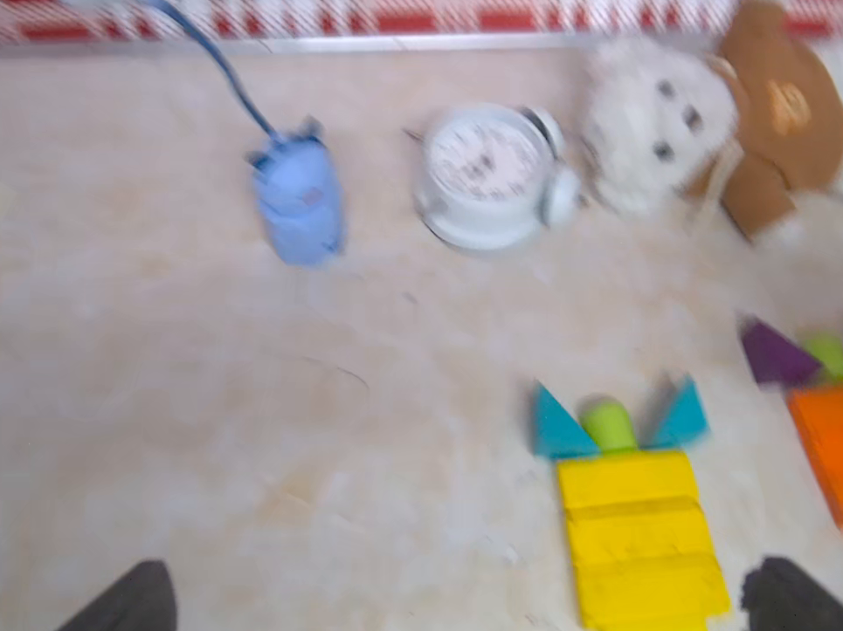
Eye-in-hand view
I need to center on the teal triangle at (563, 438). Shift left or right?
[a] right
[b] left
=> a
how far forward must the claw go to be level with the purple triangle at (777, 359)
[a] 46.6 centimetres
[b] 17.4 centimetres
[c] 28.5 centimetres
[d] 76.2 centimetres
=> c
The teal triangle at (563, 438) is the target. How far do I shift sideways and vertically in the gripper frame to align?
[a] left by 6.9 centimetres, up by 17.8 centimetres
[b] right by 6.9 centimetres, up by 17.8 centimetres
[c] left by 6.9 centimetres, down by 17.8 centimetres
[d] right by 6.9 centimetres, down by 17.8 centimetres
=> d
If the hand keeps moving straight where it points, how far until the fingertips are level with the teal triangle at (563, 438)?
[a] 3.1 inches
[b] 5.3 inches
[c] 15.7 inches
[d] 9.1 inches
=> d
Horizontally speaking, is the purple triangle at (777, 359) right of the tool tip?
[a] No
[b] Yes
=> b
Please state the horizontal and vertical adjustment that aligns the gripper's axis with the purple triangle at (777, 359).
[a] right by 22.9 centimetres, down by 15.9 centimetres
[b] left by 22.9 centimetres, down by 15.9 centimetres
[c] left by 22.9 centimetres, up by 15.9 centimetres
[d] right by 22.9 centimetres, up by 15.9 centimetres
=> a
